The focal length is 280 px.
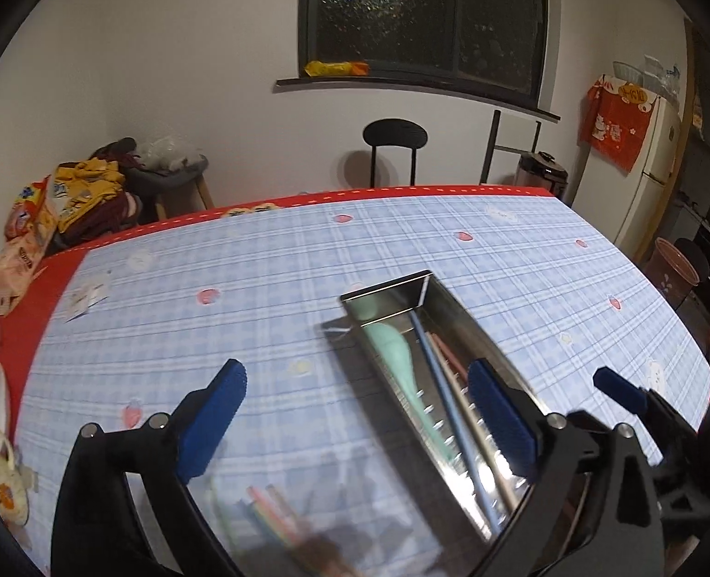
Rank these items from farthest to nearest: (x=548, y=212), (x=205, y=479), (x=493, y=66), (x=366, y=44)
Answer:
(x=493, y=66) → (x=366, y=44) → (x=548, y=212) → (x=205, y=479)

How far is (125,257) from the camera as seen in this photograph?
349 mm

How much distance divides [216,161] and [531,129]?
1630mm

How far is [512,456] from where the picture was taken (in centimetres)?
6.7

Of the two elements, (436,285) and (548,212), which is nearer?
(436,285)

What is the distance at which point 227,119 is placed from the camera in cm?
89.1

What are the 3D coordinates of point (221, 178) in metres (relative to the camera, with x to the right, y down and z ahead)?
(-0.561, -0.462, 1.038)

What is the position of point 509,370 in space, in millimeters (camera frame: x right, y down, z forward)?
(120, 65, 192)

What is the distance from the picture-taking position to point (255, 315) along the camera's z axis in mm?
279

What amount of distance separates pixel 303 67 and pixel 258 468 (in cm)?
121.2

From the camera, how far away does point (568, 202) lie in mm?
1588

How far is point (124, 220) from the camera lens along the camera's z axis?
547mm

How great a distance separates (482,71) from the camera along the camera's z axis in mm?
1061

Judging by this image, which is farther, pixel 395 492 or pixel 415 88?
pixel 415 88

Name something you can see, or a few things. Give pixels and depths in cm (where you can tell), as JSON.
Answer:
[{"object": "black chair", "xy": [394, 141], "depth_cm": 96.1}, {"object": "table", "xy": [220, 284], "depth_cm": 31.1}, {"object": "fridge", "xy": [652, 173]}]

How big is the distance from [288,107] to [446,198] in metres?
0.827

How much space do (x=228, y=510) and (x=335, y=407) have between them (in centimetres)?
12.2

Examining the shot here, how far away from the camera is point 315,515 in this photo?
14.7 cm
